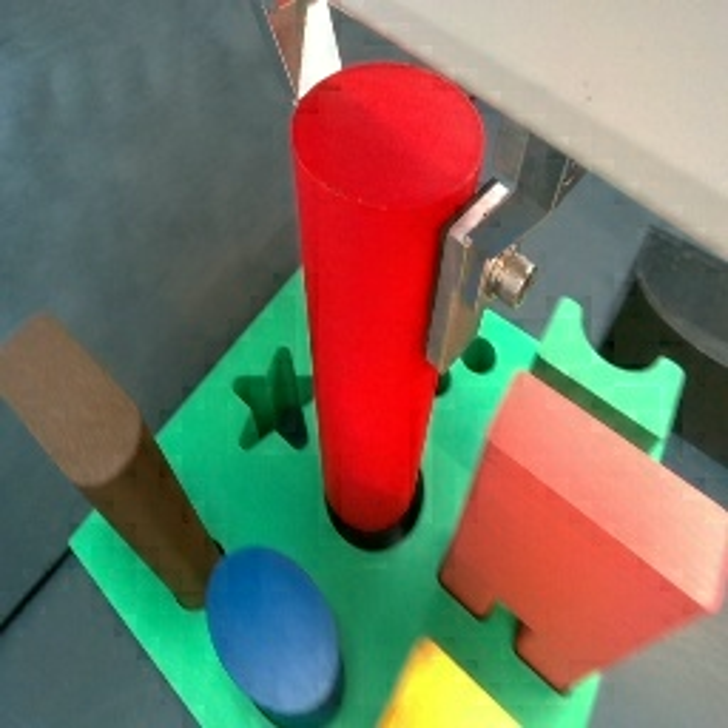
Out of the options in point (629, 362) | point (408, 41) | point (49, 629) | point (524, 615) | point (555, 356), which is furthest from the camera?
point (629, 362)

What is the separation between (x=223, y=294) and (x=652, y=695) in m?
0.315

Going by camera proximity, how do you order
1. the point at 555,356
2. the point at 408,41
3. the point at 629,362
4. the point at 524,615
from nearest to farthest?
the point at 408,41, the point at 524,615, the point at 555,356, the point at 629,362

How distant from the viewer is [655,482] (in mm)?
122

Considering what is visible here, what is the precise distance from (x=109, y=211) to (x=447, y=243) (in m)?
0.251

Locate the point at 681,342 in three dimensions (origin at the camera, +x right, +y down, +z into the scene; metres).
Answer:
(0.197, -0.011, 0.267)

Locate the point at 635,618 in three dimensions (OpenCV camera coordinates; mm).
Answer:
(83, 56, 130)

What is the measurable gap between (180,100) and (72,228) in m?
0.098

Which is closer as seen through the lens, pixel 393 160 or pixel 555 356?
pixel 393 160

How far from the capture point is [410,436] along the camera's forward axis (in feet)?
0.569

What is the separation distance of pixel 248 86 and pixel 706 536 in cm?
33.7

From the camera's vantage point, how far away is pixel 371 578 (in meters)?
0.211

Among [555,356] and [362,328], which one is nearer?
[362,328]

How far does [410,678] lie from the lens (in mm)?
98

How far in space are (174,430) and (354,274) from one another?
17.1 cm

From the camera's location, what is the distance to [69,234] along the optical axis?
0.265 meters

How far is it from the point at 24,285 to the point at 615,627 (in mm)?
309

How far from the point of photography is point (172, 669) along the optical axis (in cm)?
19.3

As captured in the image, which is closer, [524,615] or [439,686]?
[439,686]

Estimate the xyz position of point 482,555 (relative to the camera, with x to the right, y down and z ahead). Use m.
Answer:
(0.048, 0.054, 0.169)

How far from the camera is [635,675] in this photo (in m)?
0.234

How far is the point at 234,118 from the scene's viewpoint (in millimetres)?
327

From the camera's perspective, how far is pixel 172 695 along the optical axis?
0.767 feet
